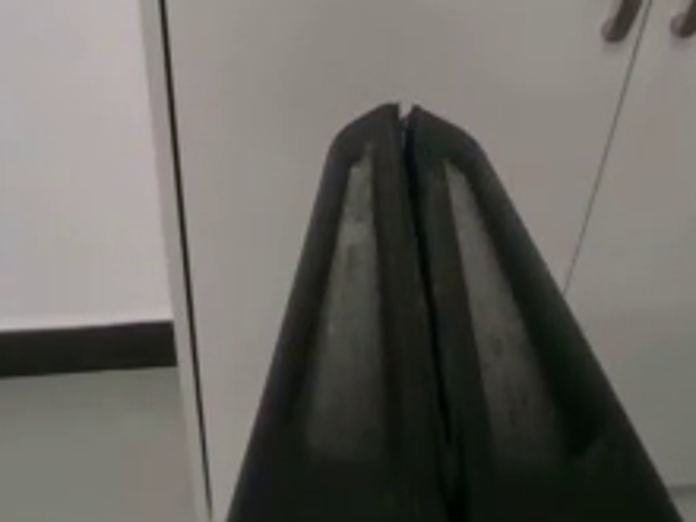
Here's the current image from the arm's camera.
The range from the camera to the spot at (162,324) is 970 millimetres.
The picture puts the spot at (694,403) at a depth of 747 millimetres.
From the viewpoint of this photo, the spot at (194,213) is 504 millimetres away.
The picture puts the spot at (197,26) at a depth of 423 millimetres.
